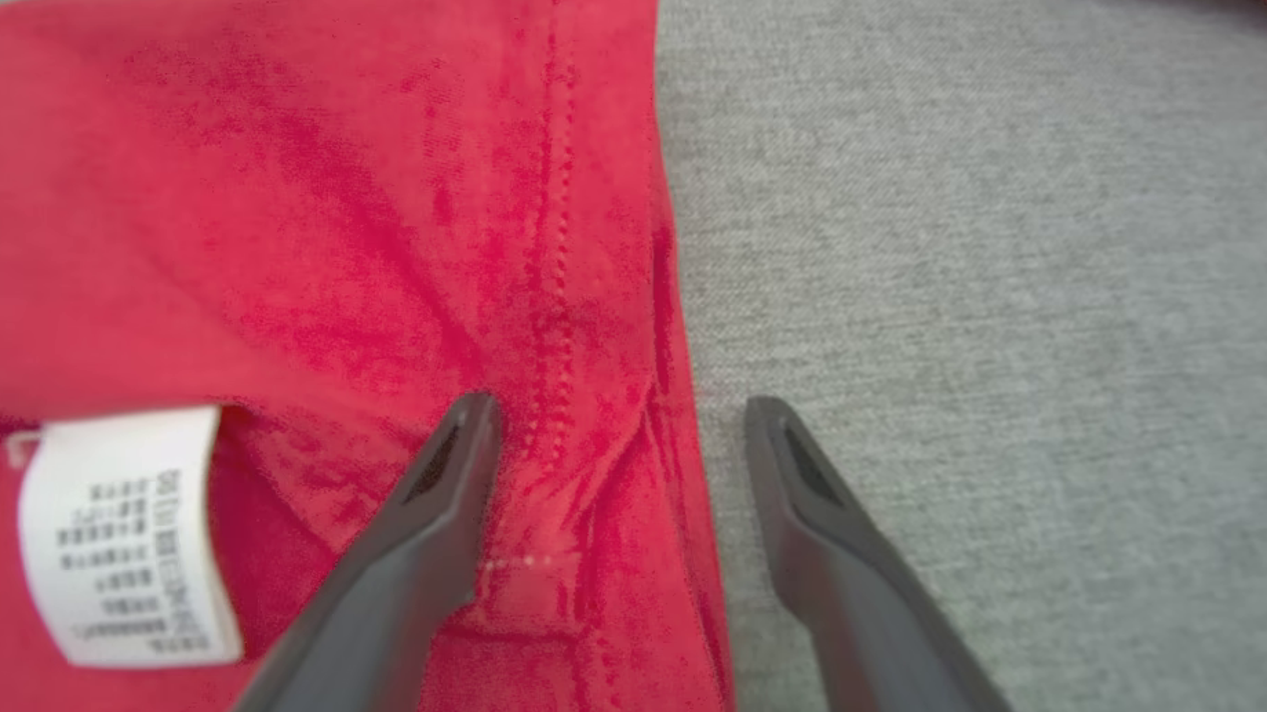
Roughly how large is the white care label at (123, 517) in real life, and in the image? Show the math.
Physical span ≈ 3.1 cm
Endpoints: (114, 416), (138, 669)
Apparent span = √((138 − 114)² + (669 − 416)²) = 254 px
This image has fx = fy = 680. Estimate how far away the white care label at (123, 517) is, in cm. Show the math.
Distance = focal length × physical span / apparent span = 680 × 3.1 / 254 = 8.3 cm
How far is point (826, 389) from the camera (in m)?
0.10
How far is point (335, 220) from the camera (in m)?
0.11
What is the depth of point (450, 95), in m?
0.10
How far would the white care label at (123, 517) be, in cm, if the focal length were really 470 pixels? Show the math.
Distance = focal length × physical span / apparent span = 470 × 3.1 / 254 = 5.7 cm
